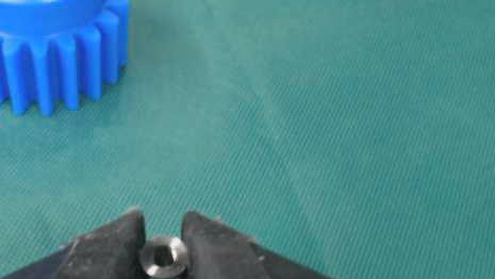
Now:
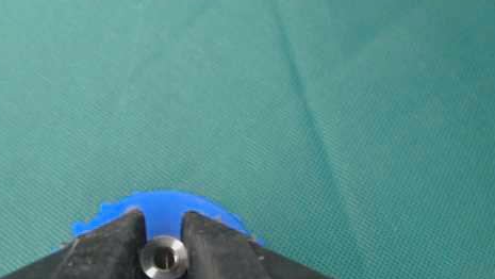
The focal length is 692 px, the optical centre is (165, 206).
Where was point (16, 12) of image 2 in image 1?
out of view
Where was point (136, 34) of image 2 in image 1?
out of view
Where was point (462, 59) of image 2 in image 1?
out of view
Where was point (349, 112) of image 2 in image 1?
out of view
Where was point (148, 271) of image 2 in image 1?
moved
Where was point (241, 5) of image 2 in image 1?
out of view
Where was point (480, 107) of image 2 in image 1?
out of view
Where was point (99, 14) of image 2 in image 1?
out of view
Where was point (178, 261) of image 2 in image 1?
moved
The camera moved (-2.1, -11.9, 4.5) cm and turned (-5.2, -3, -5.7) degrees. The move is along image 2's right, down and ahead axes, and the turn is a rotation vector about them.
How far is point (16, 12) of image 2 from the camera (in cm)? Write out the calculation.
In image 1: out of view, so can't triangulate
Depth ~ 26.1 cm
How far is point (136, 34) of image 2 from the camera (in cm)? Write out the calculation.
In image 1: out of view, so can't triangulate
Depth ~ 26.0 cm
